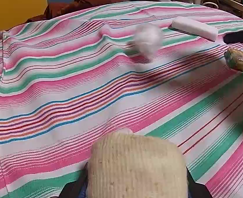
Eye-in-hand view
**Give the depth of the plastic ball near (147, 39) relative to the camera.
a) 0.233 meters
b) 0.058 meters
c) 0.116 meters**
a) 0.233 meters

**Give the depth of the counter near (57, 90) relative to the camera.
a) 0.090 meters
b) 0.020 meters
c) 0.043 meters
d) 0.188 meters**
d) 0.188 meters

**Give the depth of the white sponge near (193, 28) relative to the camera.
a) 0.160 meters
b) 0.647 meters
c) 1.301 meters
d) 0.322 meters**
d) 0.322 meters

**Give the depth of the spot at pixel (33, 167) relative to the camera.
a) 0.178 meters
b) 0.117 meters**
b) 0.117 meters

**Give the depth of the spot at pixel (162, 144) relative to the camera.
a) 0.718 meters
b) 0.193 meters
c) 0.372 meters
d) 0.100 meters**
d) 0.100 meters

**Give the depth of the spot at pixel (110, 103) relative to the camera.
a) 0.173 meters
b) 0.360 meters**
a) 0.173 meters

